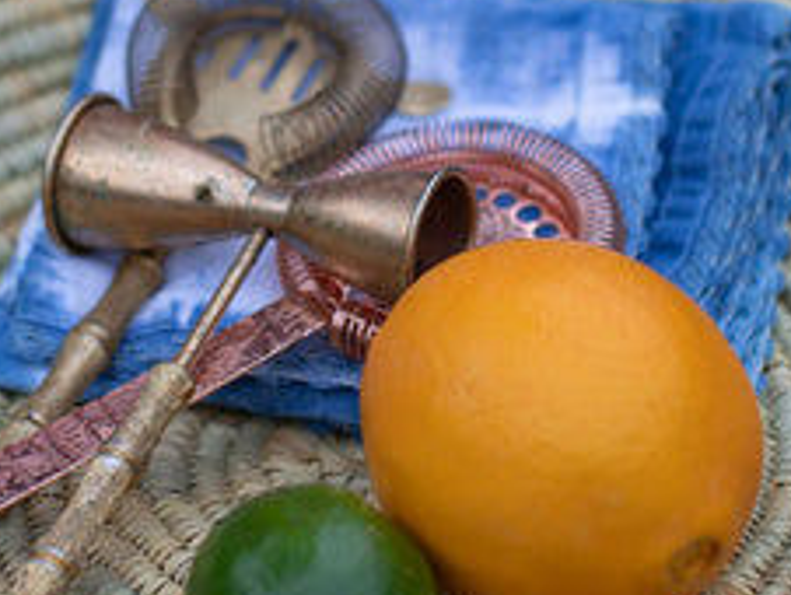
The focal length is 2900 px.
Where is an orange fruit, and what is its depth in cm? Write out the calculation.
Position in the image: (561, 435)
Opposite edges: (407, 292), (712, 579)
Size in the image = sqrt((712 - 407)^2 + (579 - 292)^2) = 419 px
Real size ≈ 8.1 cm
Depth = focal length * real size / size in the image = 2900 * 8.1 / 419 = 56.1 cm
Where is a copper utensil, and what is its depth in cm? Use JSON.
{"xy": [306, 309], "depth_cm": 63.1}
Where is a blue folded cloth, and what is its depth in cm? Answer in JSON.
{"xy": [495, 64], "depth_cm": 70.2}
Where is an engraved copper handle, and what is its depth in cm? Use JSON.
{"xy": [82, 439], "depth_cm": 60.4}
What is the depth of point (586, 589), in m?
0.552
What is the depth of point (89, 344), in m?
0.636
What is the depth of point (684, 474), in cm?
55.2
